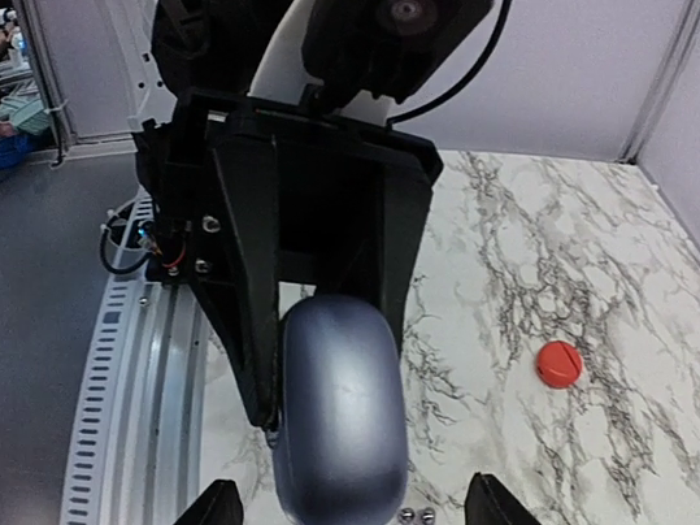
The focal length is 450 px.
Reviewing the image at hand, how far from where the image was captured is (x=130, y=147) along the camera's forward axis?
24.32 inches

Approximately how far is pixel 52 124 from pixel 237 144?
0.659 metres

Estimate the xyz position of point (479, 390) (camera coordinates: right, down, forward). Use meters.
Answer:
(0.122, 0.119, 0.397)

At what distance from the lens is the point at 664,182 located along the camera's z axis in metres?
0.675

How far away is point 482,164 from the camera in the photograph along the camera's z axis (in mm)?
640

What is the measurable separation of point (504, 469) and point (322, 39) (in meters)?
0.364

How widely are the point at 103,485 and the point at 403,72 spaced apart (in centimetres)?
38.0

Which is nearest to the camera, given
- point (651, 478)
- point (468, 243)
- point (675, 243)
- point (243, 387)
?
point (243, 387)

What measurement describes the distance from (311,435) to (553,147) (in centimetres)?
80.4

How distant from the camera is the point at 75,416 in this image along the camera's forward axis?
345mm

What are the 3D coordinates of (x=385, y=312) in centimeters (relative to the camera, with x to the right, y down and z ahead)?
(1.0, 1.4, 12.6)

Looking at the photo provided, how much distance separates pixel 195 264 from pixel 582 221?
572 millimetres

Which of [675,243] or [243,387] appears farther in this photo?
[675,243]

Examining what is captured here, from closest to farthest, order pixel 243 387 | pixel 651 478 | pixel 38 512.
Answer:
pixel 243 387 < pixel 38 512 < pixel 651 478

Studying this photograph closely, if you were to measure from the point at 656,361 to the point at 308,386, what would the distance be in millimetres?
496

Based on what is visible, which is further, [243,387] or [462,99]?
[462,99]

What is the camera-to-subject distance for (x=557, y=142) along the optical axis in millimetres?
743

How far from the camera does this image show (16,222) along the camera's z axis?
1.656ft

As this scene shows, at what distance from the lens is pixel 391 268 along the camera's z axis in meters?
0.131

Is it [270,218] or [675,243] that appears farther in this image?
[675,243]

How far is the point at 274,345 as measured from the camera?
0.111 metres

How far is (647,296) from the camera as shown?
19.27 inches

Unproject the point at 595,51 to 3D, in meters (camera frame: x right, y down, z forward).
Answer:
(0.403, -0.350, 0.607)
